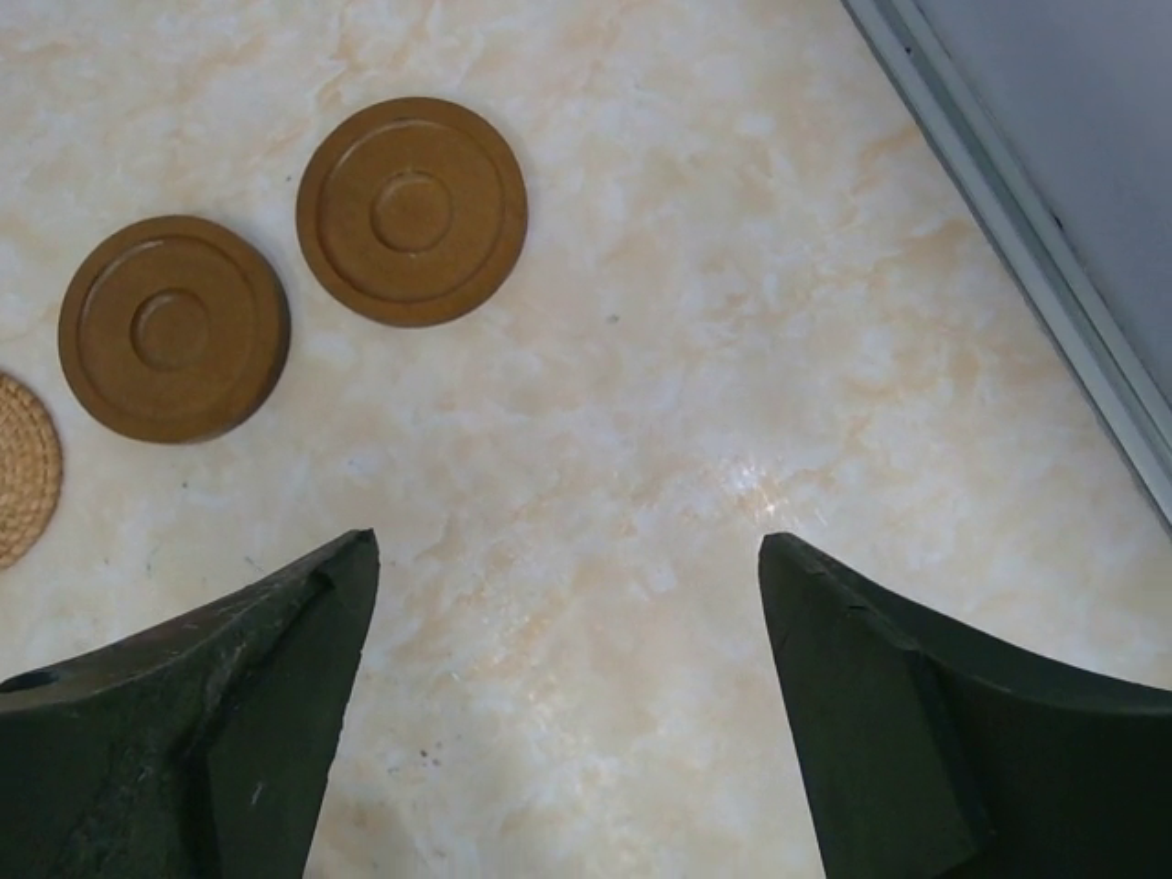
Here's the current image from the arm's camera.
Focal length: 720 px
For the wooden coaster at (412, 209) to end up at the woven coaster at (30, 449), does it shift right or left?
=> Left.
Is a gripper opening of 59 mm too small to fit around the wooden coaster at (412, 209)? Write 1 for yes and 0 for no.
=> 1
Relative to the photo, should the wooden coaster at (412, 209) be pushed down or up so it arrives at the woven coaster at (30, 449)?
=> Down.
